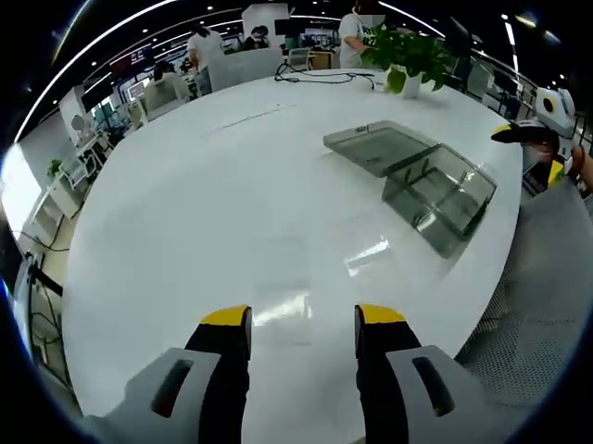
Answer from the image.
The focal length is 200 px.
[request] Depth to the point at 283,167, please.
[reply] approx. 0.277 m
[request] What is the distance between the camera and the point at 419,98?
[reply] approx. 0.559 m
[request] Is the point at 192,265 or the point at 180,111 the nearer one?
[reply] the point at 192,265
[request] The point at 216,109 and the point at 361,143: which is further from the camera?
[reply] the point at 216,109
